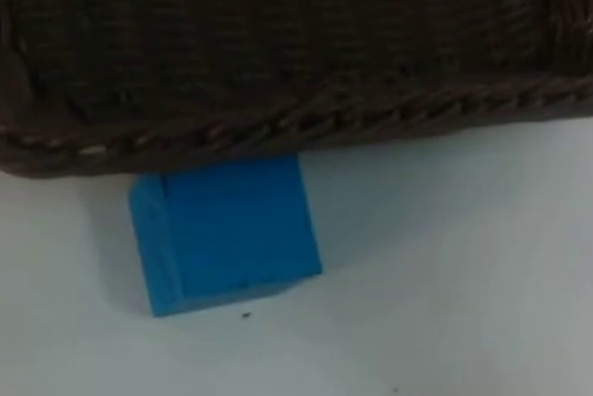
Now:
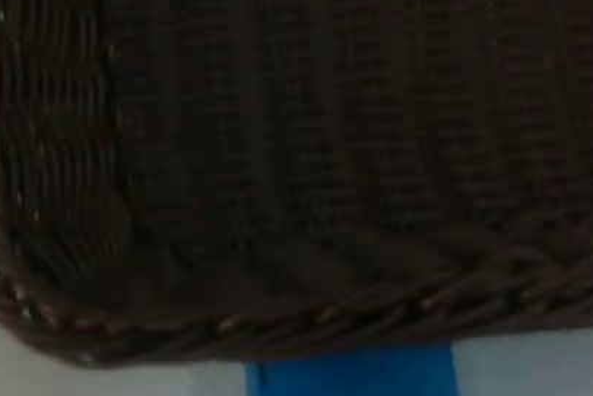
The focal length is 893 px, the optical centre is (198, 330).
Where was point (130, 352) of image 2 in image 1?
[68, 163]
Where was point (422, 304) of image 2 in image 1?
[280, 123]
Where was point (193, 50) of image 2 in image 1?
out of view
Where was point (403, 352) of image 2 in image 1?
[264, 165]
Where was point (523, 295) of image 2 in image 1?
[345, 117]
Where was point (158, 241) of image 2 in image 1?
[52, 94]
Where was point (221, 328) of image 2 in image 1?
[137, 143]
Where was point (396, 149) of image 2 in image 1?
[232, 22]
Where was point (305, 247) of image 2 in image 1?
[172, 98]
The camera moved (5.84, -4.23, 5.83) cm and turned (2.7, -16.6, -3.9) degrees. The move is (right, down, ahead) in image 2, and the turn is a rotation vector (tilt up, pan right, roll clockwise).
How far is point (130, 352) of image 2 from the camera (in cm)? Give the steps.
In image 1: (68, 163)
Lens distortion: small
Corrected for the turn = (68, 163) rotated by (-2.7, 16.6, 3.9) degrees = (339, 207)
Disparity in x = 339 - 130 = 209 px
Pixels from centre = 339 - 198 = 141 px
Depth = (focal length * move right - pixels from centre * move ahead) / disparity = (893 * 5.84 - 141 * 5.83) / 209 = (5215.12 - 822.03) / 209 = 4393.09 / 209 = 21.0 cm
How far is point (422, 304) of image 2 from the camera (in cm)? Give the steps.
In image 1: (280, 123)
Lens distortion: small
Corrected for the turn = (280, 123) rotated by (-2.7, 16.6, 3.9) degrees = (567, 169)
Disparity in x = 567 - 422 = 145 px
Pixels from centre = 567 - 198 = 369 px
Depth = (focal length * move right - pixels from centre * move ahead) / disparity = (893 * 5.84 - 369 * 5.83) / 145 = (5215.12 - 2151.27) / 145 = 3063.85 / 145 = 21.1 cm
